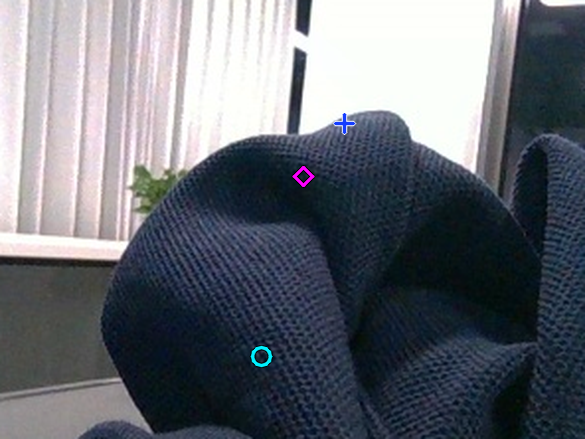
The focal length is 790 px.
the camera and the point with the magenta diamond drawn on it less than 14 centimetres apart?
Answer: yes
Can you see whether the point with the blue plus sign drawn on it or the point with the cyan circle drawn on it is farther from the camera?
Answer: the point with the blue plus sign drawn on it
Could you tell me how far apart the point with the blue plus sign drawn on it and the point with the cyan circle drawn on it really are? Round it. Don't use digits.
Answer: four centimetres
